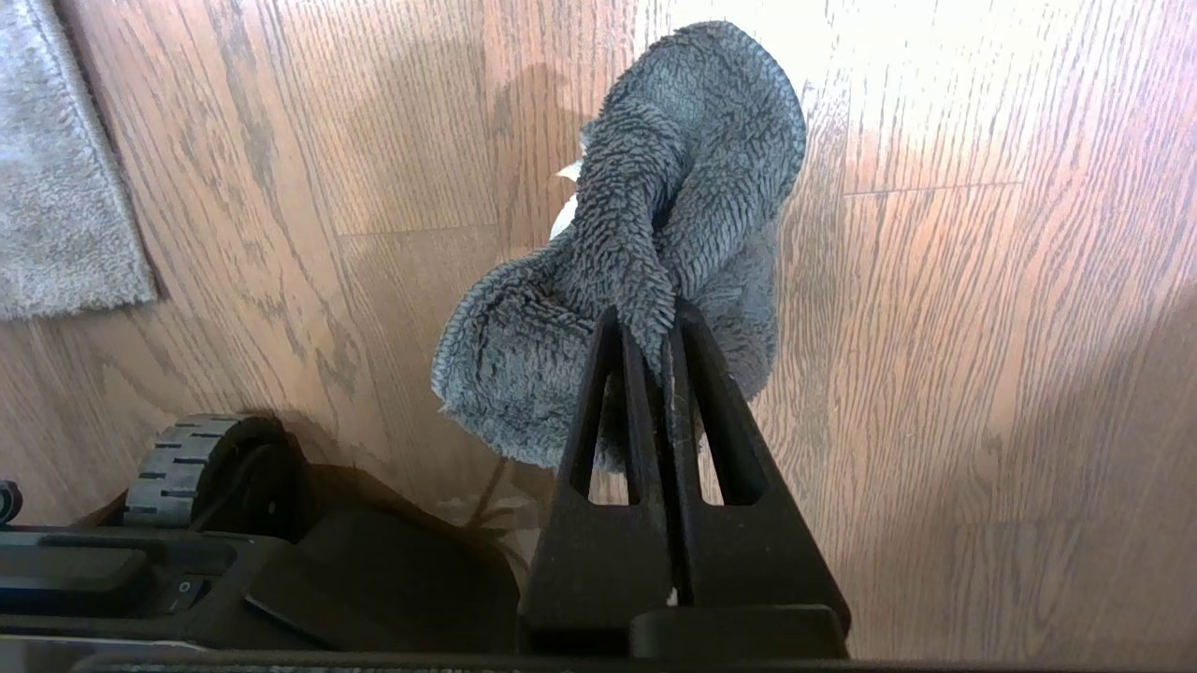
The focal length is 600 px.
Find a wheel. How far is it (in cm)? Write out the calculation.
Pixel: (184, 470)
Edge pixels: (164, 431), (219, 493)
Span in the image = sqrt((219 - 164)**2 + (493 - 431)**2) = 83 px
Actual span ~ 6.2 cm
Depth = focal length * actual span / span in the image = 600 * 6.2 / 83 = 44.8 cm
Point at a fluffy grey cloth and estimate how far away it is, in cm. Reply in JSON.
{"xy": [696, 136], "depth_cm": 13.6}
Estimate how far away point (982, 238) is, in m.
0.429
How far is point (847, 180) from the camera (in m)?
0.416
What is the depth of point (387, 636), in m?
0.374
